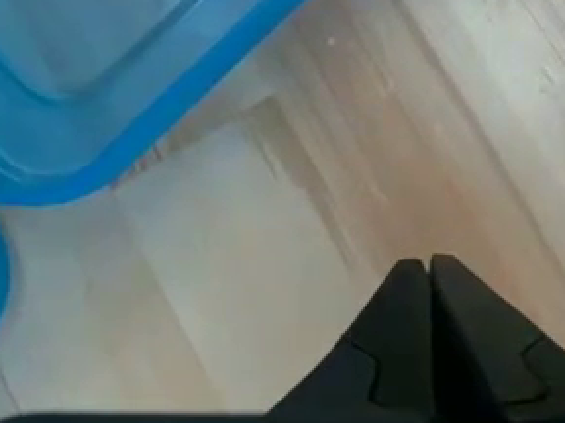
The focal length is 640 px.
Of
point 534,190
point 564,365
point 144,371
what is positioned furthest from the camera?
point 144,371

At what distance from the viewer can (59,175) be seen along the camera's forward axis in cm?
15.2

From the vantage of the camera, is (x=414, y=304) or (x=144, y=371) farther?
(x=144, y=371)

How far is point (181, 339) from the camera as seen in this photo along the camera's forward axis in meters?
0.148

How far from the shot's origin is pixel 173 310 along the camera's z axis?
0.149 meters

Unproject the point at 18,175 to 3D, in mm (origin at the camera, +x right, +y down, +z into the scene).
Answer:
(-59, -9, 152)

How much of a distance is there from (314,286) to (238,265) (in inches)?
0.72

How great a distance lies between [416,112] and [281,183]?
34 mm

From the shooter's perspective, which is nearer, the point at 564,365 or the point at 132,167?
the point at 564,365

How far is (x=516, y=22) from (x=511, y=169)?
0.033m

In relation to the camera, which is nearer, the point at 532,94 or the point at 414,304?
the point at 414,304

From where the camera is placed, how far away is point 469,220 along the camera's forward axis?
13.3 centimetres

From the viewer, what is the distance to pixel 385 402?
0.060 meters

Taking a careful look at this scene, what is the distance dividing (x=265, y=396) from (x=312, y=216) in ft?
0.133

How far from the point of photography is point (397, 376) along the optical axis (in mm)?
65

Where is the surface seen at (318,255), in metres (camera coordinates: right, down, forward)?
(0.008, 0.010, 0.141)

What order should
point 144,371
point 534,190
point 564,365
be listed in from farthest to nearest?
point 144,371
point 534,190
point 564,365

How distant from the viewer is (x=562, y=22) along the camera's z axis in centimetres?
13.1

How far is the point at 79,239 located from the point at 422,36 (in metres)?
0.093

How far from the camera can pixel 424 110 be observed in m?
0.137

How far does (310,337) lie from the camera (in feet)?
0.460

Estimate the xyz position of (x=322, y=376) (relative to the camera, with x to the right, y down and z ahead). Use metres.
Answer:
(0.004, 0.017, 0.066)
